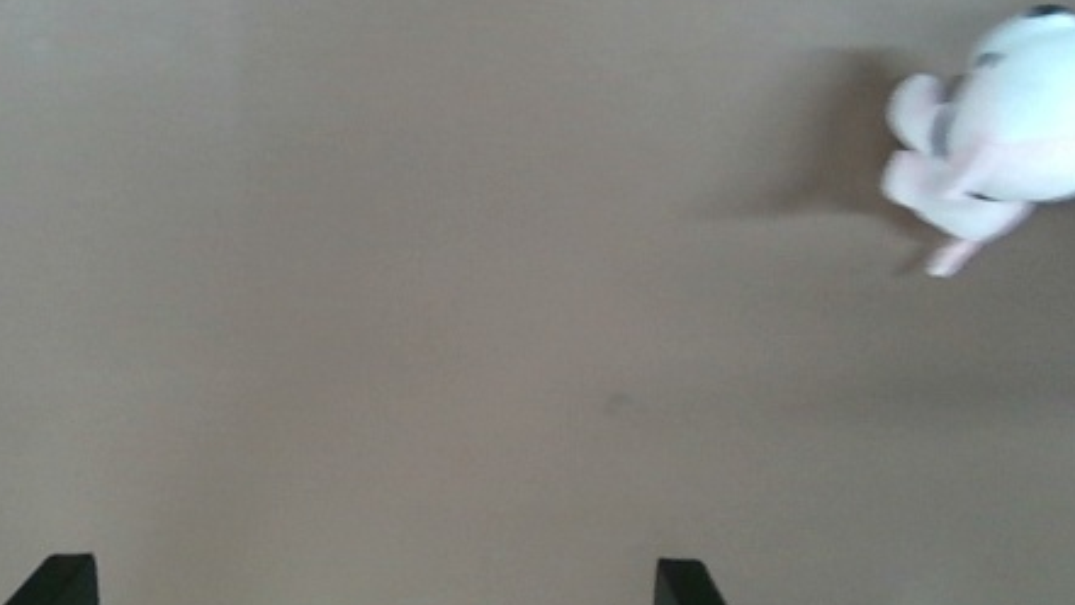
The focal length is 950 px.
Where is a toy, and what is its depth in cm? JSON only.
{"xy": [1051, 112], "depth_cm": 52.8}
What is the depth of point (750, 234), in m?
0.702
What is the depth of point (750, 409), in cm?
72.5
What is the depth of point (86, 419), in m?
0.720
